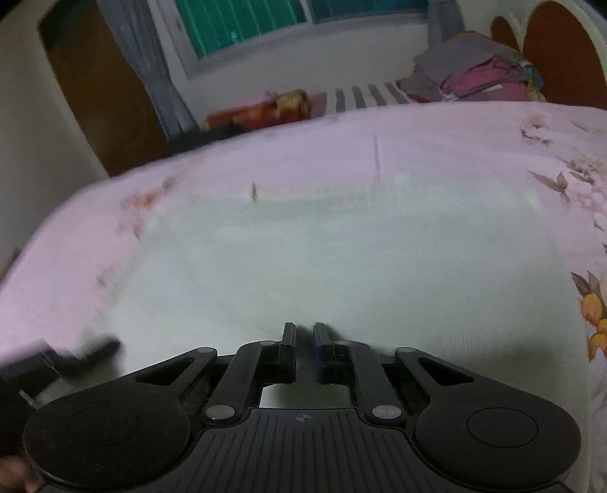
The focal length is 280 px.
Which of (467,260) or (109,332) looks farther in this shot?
(109,332)

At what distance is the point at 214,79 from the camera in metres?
1.54

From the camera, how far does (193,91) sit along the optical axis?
1.59 m

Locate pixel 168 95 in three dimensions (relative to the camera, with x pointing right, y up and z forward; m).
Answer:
(-0.916, 1.137, 1.507)

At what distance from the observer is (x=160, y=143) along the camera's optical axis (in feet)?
6.12

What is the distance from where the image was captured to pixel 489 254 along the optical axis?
16.5 centimetres

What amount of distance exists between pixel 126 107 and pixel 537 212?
96.35 inches

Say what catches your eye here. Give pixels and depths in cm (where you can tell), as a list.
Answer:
- headboard [562,49]
- white garment [334,266]: 19.7 cm

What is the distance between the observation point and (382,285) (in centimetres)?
17.5

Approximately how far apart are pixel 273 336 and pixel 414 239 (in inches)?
4.71

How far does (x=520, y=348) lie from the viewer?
11.8 centimetres

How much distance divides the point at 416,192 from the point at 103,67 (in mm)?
2458

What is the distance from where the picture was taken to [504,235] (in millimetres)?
170

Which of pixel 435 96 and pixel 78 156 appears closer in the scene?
pixel 435 96

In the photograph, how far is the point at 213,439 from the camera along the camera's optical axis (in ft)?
0.15

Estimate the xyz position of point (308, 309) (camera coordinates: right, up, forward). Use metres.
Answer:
(0.003, -0.030, 0.178)

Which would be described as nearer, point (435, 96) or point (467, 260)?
point (467, 260)

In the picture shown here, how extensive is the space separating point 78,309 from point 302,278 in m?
0.28
